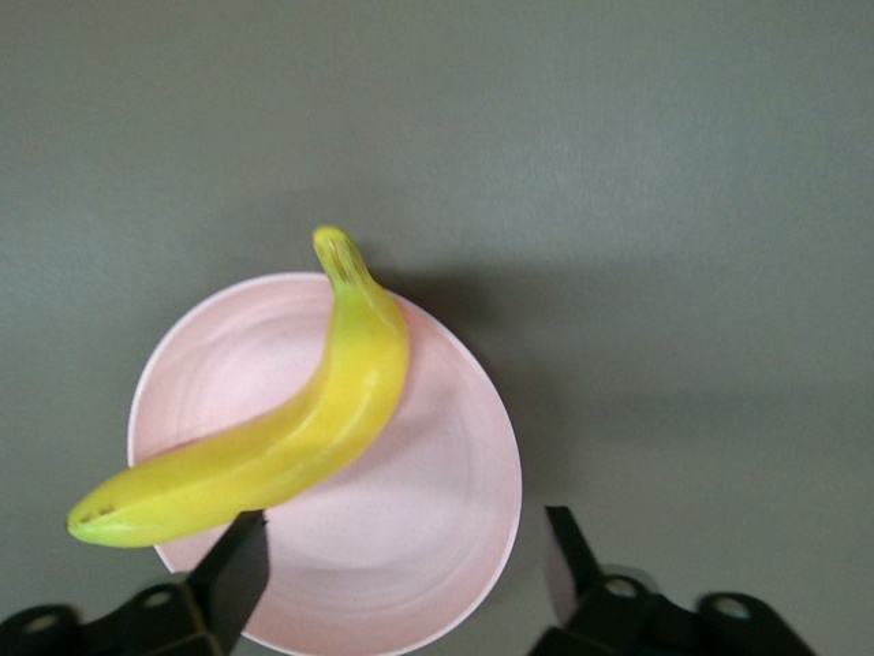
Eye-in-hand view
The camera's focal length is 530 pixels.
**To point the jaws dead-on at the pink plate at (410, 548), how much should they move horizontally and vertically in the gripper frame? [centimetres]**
Left 0.4 cm and down 6.5 cm

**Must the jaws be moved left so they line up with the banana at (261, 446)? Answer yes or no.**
Yes

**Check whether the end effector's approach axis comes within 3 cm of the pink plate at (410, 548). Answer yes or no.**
No

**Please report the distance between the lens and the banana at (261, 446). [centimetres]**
23.8 cm

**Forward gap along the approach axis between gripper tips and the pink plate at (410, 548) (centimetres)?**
10.2 cm

